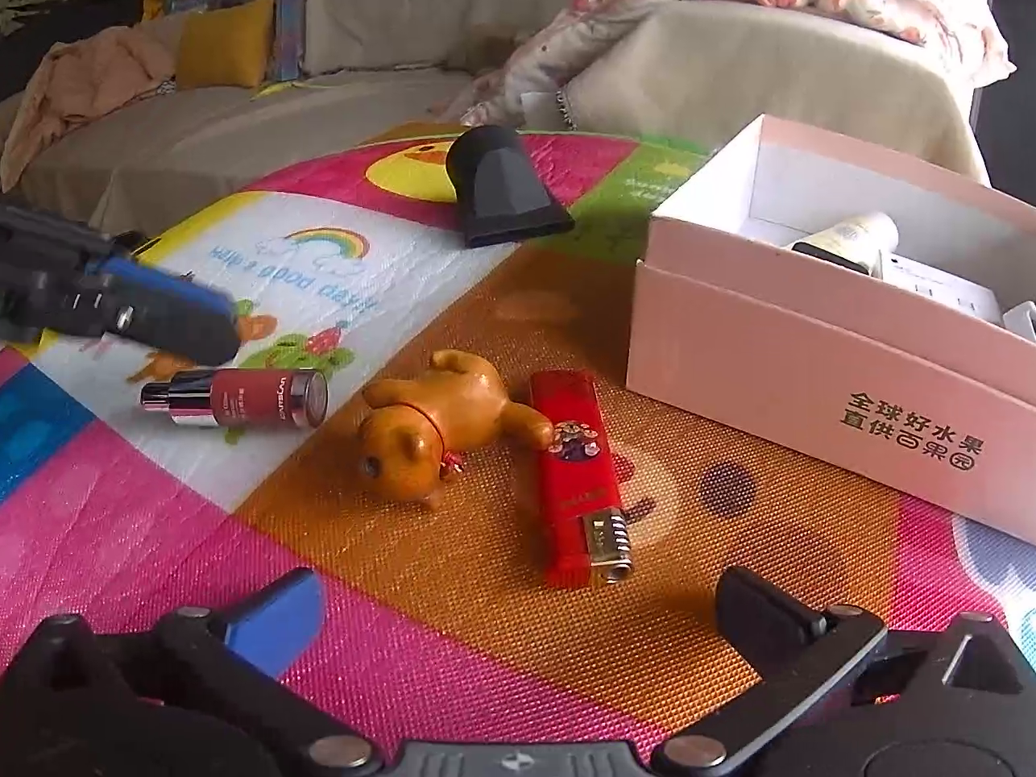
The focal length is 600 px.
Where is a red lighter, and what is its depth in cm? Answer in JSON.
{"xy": [581, 485], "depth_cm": 16.4}
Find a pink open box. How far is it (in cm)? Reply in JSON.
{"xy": [888, 389], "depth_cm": 15.2}
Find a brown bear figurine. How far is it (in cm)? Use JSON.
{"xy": [437, 424], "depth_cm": 16.5}
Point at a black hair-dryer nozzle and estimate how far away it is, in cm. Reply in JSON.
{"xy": [498, 186], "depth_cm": 29.5}
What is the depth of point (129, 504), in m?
0.17
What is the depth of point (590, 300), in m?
0.26
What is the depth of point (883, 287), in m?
0.14
